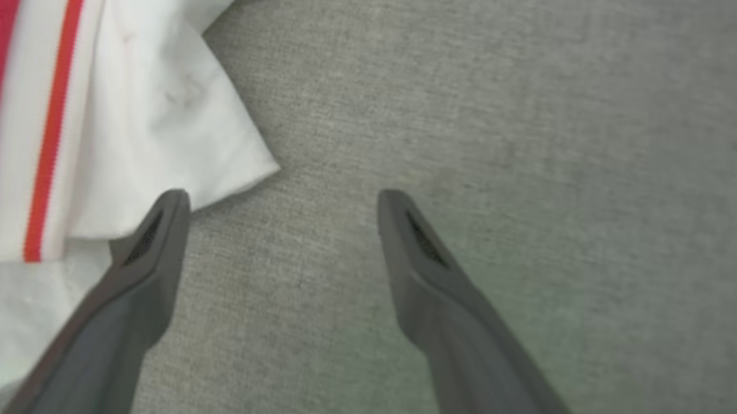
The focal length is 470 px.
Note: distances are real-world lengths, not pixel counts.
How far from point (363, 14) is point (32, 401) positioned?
12.7 cm

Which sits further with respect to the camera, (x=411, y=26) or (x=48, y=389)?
(x=411, y=26)

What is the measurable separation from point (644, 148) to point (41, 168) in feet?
0.510

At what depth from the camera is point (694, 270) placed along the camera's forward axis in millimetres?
141

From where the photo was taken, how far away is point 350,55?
138 mm

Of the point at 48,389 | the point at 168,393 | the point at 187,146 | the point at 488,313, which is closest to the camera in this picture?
the point at 48,389

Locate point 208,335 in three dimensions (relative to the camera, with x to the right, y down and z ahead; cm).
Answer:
(-4.5, 3.7, 13.0)

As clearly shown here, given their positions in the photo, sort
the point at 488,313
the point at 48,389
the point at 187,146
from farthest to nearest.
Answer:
1. the point at 187,146
2. the point at 488,313
3. the point at 48,389

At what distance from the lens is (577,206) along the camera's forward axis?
139 millimetres

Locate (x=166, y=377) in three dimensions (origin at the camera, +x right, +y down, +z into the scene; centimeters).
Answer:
(-5.8, 4.9, 13.0)

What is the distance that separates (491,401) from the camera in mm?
71

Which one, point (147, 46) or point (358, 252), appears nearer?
point (147, 46)

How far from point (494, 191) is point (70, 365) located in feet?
0.365

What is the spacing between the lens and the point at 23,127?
0.296 ft

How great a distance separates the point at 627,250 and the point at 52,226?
14.5 centimetres

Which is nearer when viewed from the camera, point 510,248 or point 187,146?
point 187,146

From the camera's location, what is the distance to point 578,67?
0.471ft

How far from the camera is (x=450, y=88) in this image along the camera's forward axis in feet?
0.458

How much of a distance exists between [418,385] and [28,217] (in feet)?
0.349

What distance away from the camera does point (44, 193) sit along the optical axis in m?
0.092

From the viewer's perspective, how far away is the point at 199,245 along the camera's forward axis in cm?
13.1

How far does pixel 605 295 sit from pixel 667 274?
0.017m

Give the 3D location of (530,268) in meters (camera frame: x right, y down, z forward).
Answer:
(0.042, 0.016, 0.137)
